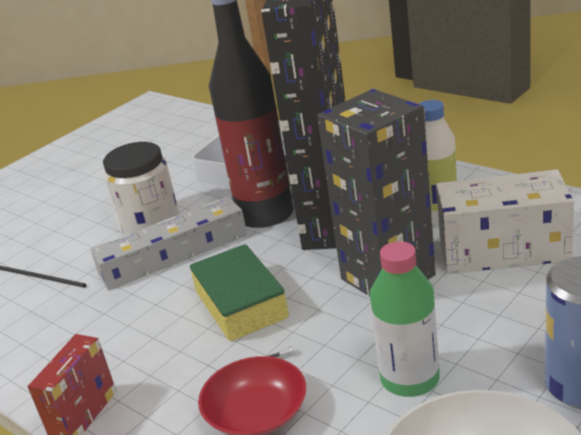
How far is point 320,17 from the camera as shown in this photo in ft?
3.023

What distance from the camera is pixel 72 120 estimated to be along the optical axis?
3.608 meters

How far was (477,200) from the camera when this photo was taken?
900 millimetres

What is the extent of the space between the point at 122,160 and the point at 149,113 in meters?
0.406

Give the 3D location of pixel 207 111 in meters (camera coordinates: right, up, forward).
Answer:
(-0.139, 0.177, 1.407)

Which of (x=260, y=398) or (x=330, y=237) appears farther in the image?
(x=330, y=237)

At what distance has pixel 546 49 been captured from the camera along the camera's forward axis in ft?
11.506

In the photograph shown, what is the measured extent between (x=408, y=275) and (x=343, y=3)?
10.790ft

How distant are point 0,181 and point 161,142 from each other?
0.830 feet

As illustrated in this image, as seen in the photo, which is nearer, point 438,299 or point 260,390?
point 260,390

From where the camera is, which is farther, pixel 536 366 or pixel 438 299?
pixel 438 299

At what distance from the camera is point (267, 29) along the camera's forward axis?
0.865 m

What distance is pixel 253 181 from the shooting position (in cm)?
103.2

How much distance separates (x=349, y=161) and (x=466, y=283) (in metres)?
0.198

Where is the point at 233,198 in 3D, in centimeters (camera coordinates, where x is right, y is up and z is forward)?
(-7.2, 2.4, 106.9)

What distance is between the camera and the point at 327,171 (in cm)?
87.2

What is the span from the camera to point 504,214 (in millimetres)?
883
